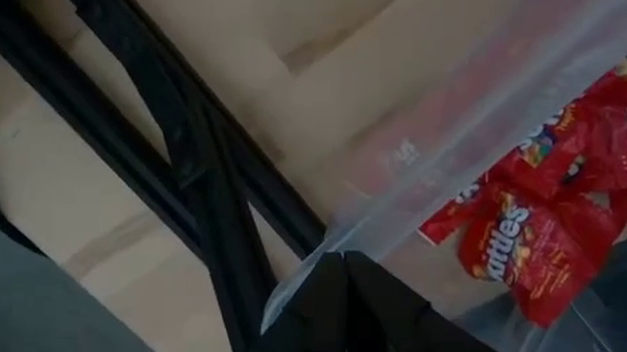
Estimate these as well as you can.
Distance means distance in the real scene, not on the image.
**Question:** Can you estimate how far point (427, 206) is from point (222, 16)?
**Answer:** It's about 170 mm.

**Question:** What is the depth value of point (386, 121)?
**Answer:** Looks like 249 mm.

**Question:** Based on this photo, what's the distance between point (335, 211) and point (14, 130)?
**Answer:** That's roughly 210 mm.

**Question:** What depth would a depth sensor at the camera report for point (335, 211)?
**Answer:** It's roughly 276 mm from the lens.

